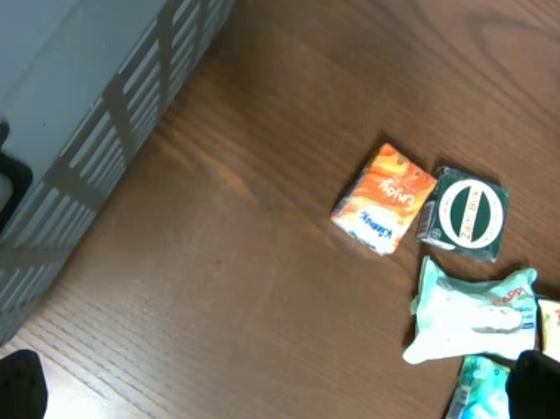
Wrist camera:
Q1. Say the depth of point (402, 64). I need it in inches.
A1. ~16.7 in

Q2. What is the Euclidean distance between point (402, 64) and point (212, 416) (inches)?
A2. ~13.0 in

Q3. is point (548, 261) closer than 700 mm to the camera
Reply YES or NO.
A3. YES

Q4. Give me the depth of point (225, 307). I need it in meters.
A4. ~0.369 m

